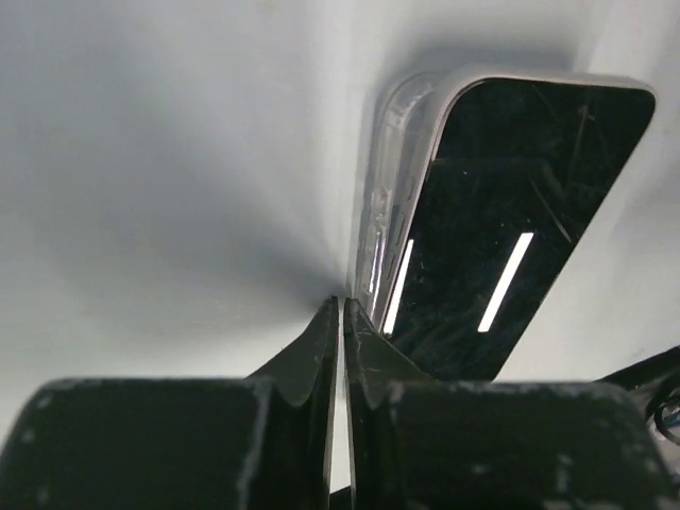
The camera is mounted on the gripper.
### Of the two, pixel (190,20) and pixel (445,320), which one is farther back?
pixel (445,320)

### How much larger is the depth of pixel (525,112) than that of pixel (632,480) (mm)? A rough figure will do. Leave out the unit.
86

### Pixel (461,268) is less than 290 mm from camera, true? (Y/N)
Y

### Can you tell me which is farther away, pixel (626,47) or pixel (208,51)?
pixel (626,47)

### How much distance lies between pixel (208,51) and pixel (525,112), point to point (mm)? A rough figure will do. Leave out the unit.
84

